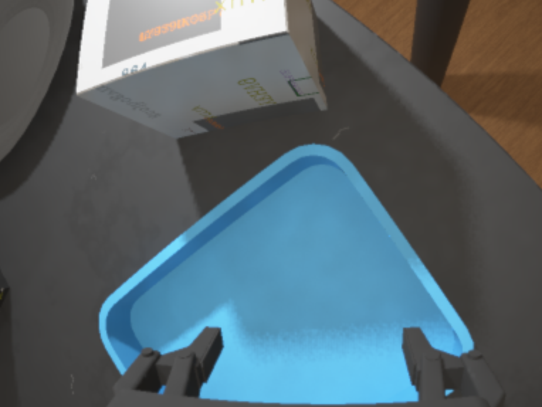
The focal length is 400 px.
Which one is more in the foreground, the spot at (x=386, y=241) or the box at (x=205, y=33)? Reply in plain English.
Answer: The box at (x=205, y=33), I think.
Next: depth of the plate at (x=7, y=64) minus depth of the tray at (x=290, y=291). Reply in plain English.
Answer: Roughly 99 mm farther from the camera.
Report the depth value at the spot at (x=9, y=329). Reply in plain English.
Answer: 305 mm.
Compare the depth of the spot at (x=175, y=75) and the spot at (x=410, y=274); which is closer to the camera? Reply in plain English.
Answer: I'd say the spot at (x=175, y=75).
Need the farther of the spot at (x=182, y=88) and the spot at (x=57, y=185) from the camera. Reply in plain English.
Answer: Looks like the spot at (x=57, y=185).
What distance separates the spot at (x=214, y=50) from the camera? Reply in plain English.
Answer: I'd estimate 148 mm.
